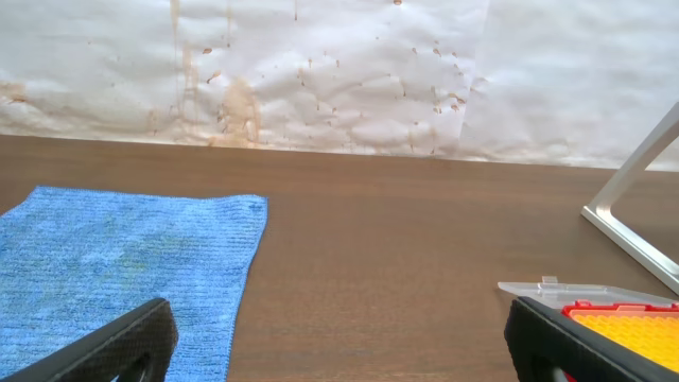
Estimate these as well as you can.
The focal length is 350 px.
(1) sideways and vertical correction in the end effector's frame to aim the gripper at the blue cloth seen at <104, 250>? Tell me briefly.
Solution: The gripper should go 251mm left and 139mm down.
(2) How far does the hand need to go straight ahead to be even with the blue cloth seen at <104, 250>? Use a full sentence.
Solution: Along the gripper's pointing direction, the blue cloth seen at <104, 250> lies ahead of the fingertips by 204mm.
